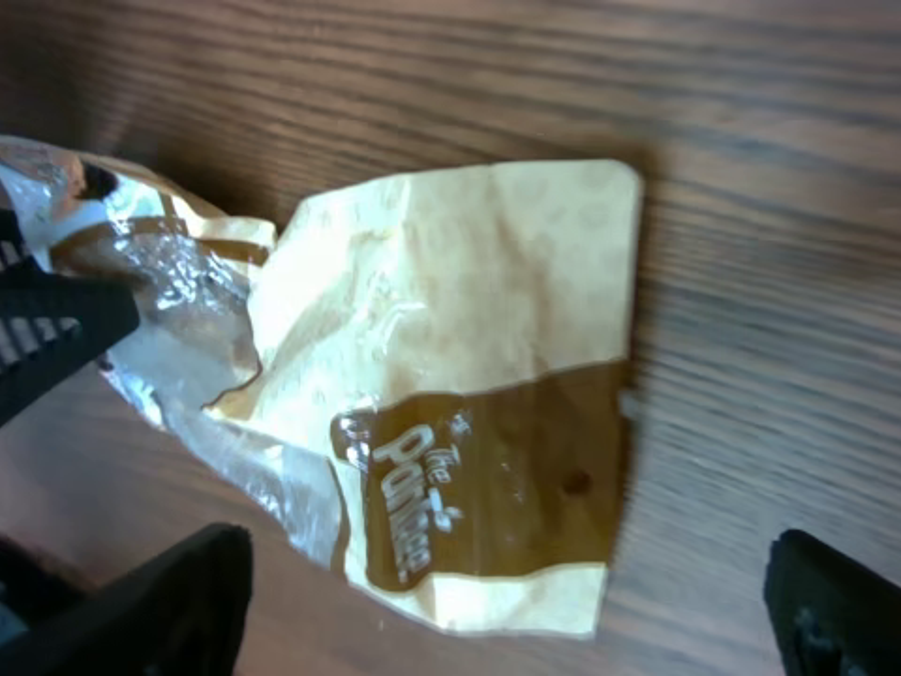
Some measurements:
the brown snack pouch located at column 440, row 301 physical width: 3.6 in
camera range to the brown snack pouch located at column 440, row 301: 5.2 in
